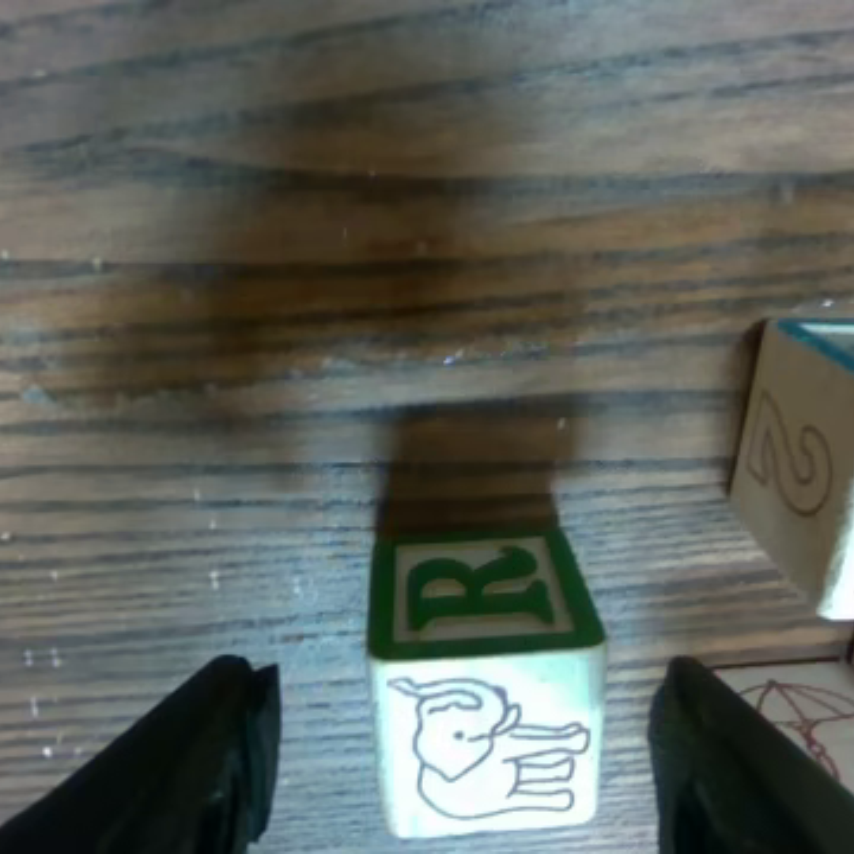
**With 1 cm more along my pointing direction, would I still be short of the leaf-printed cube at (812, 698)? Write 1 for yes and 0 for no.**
1

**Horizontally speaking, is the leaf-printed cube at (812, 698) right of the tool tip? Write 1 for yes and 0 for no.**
1

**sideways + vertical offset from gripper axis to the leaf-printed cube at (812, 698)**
right 6.2 cm and down 2.2 cm

